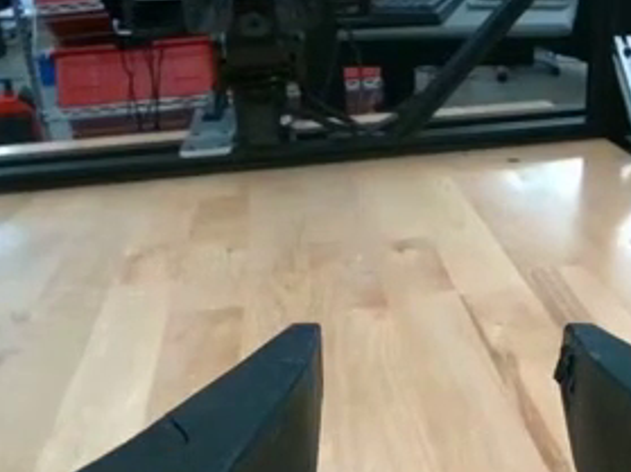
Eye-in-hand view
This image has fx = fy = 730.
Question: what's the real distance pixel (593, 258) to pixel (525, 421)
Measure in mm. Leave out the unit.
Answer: 193

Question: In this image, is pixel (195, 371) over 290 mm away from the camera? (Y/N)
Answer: Y

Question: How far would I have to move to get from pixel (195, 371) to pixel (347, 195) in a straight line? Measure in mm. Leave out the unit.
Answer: 280

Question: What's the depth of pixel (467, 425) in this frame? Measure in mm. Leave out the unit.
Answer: 352

